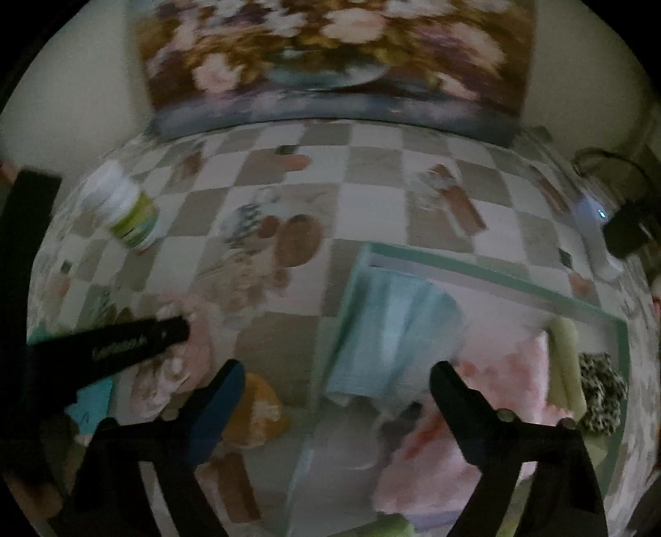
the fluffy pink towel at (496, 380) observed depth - 0.116 m
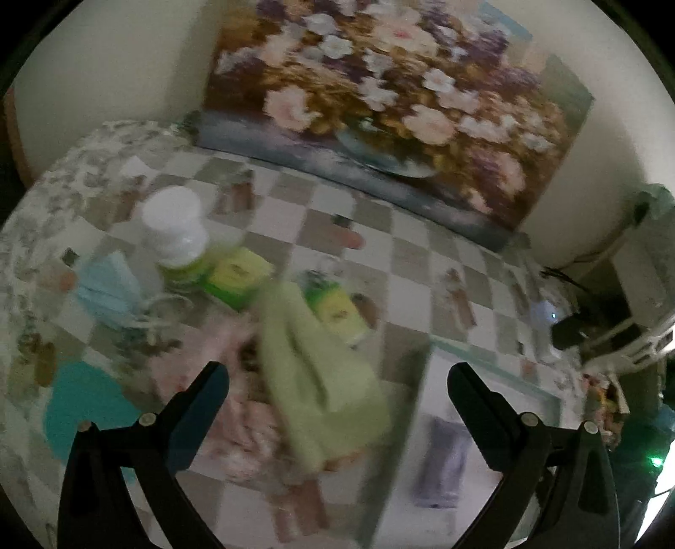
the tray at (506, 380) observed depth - 0.282 m
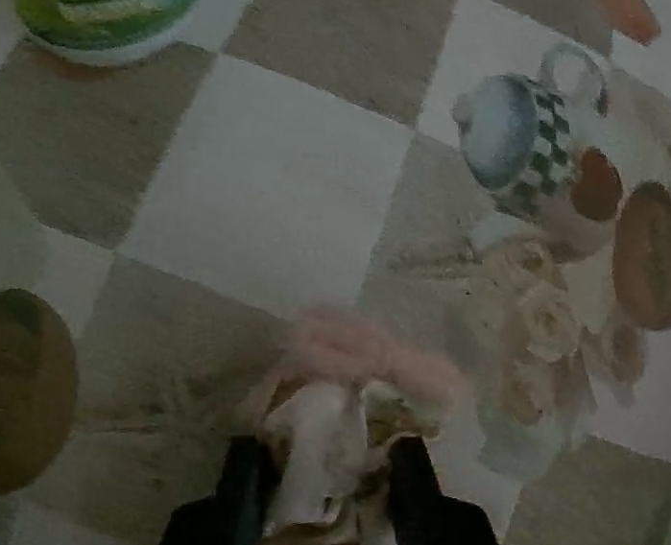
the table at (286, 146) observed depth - 0.161 m
